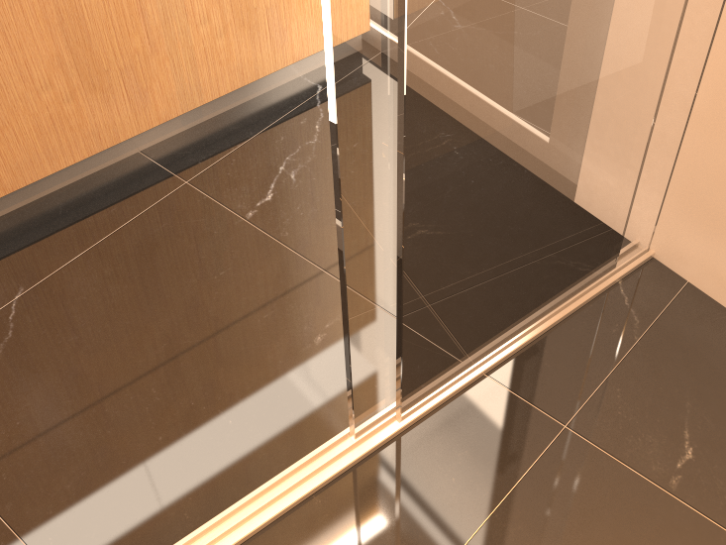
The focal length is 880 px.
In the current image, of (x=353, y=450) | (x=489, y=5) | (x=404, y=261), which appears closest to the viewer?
(x=489, y=5)

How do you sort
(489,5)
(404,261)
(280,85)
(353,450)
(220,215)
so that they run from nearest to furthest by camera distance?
1. (489,5)
2. (404,261)
3. (353,450)
4. (220,215)
5. (280,85)

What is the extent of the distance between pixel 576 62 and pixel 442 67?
362 millimetres

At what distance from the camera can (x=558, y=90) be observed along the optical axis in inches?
64.3

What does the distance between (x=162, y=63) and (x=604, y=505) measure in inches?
66.9

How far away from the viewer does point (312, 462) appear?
198 centimetres

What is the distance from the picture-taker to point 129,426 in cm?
206

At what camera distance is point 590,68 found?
166 cm

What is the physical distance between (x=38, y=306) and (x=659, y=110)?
64.1 inches

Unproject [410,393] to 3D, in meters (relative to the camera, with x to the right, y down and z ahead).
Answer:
(0.11, 0.27, 1.98)

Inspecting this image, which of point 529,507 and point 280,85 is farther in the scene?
point 280,85

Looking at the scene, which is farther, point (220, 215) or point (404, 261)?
point (220, 215)

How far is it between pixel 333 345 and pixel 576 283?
629 millimetres

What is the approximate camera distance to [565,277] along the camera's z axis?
7.03 ft

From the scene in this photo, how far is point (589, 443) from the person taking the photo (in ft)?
6.58

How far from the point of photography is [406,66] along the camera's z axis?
1328 mm

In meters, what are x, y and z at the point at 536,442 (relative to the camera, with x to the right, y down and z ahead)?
(0.39, 0.39, 2.01)

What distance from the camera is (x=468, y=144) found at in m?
1.55

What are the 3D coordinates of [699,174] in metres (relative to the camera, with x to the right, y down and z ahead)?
(0.81, -0.23, 2.13)

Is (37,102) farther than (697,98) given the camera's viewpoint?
Yes

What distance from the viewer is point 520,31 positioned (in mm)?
1455

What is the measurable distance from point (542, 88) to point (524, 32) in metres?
0.16

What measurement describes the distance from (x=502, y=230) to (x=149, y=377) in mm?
953
